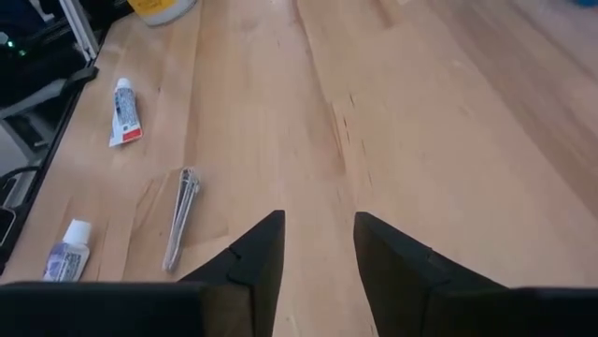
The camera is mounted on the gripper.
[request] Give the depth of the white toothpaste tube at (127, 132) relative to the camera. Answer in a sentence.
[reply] It's about 32.7 centimeters away.
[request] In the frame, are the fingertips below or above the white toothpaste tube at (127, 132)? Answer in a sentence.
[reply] The fingertips appear below the white toothpaste tube at (127, 132) in the frame.
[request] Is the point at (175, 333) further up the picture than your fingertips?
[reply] No.
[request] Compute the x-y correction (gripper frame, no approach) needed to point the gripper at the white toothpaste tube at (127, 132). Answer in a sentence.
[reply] Move the gripper 19.2 centimeters to the left and 2.1 centimeters down.
